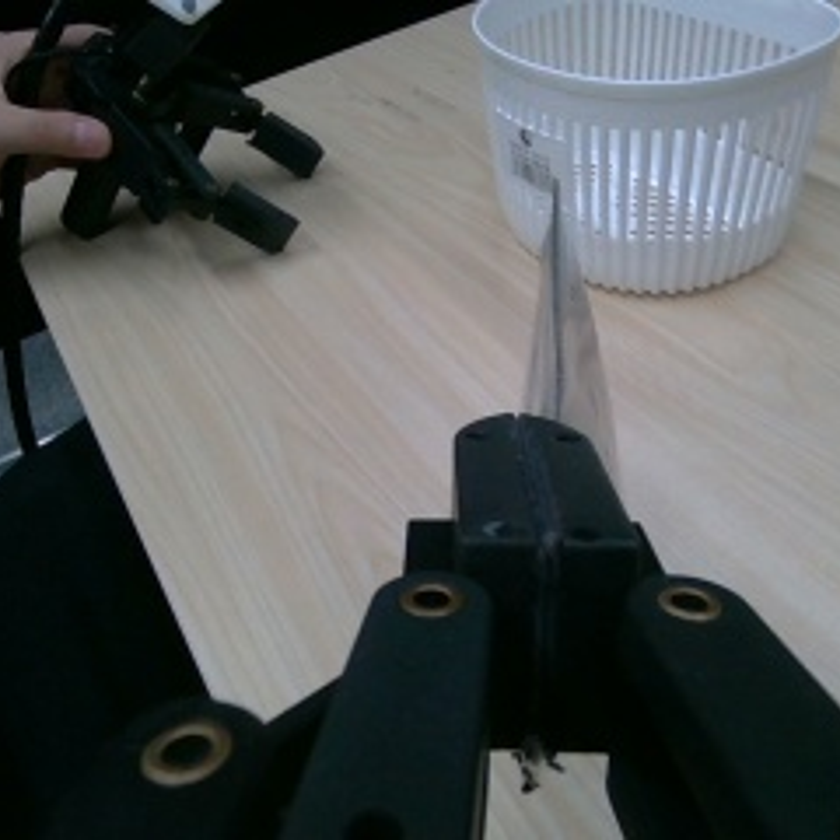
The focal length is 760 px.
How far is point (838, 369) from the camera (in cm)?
30.0
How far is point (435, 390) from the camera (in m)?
0.323
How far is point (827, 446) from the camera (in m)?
0.274
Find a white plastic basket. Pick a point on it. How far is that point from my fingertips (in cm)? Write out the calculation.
Where the fingertips would meet: pixel (500, 464), depth ≈ 11.2 cm
White plastic basket: pixel (656, 96), depth ≈ 27.4 cm
Ahead = object depth - fingertip depth = 27.4 - 11.2 = 16.2 cm
Right of the fingertips ≈ 7.0 cm
Down from the fingertips ≈ -12.4 cm
Distance = sqrt(ahead^2 + right^2 + down^2) = sqrt(16.2^2 + 7.0^2 + (-12.4)^2) = 21.6 cm
